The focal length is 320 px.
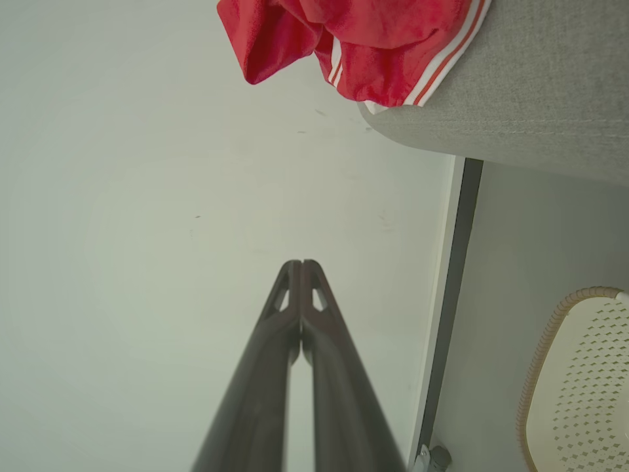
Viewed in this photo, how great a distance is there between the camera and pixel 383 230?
699 millimetres

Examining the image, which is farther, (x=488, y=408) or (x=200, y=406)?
(x=200, y=406)

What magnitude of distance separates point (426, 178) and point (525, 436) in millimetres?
474

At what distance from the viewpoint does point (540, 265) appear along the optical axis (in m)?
0.56

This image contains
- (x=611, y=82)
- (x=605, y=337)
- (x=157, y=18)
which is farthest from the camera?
(x=157, y=18)

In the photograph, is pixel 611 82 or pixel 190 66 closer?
pixel 611 82

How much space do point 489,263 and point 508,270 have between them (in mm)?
56

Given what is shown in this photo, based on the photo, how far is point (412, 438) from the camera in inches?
37.68

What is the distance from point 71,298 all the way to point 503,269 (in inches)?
35.59

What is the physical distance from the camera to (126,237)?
63.9 centimetres

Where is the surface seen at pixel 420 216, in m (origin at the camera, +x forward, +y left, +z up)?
(0.697, -0.229, 0.043)

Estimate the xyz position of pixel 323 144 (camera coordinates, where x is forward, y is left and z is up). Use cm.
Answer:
(62.1, -1.8, 17.2)

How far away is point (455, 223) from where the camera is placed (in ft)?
2.31

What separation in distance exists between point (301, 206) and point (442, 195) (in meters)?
0.30

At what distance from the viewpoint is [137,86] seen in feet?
1.81

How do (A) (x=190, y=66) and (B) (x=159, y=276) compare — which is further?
(B) (x=159, y=276)

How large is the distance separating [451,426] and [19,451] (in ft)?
3.90

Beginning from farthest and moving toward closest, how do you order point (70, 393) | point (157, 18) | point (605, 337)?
1. point (70, 393)
2. point (157, 18)
3. point (605, 337)

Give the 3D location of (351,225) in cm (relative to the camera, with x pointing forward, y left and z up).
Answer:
(68.6, -8.0, 2.3)

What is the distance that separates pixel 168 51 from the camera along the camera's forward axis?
1.770 ft

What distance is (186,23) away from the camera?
0.53 metres

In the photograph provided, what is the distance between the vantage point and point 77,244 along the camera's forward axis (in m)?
0.63

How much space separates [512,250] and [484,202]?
0.12 m
